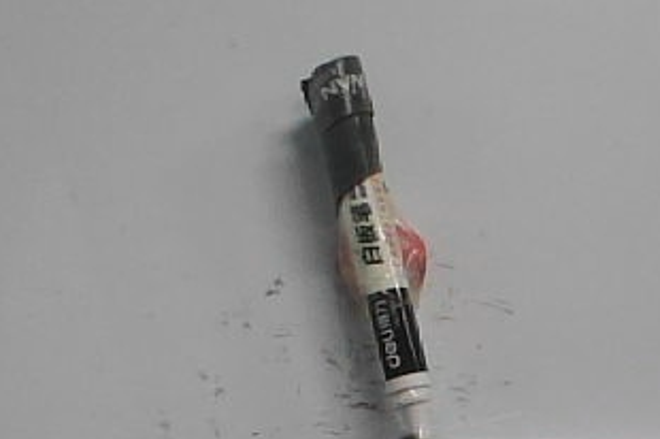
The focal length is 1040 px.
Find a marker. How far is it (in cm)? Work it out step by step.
Position in the image: (382, 250)
Endpoints: (317, 67), (429, 389)
Size in pixels = √((429 − 317)² + (389 − 67)²) = 341 px
Real size ≈ 11.1 cm
Depth = focal length × real size / size in pixels = 1040 × 11.1 / 341 = 33.9 cm
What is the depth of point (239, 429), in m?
0.343
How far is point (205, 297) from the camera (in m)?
0.352
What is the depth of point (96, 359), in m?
0.347
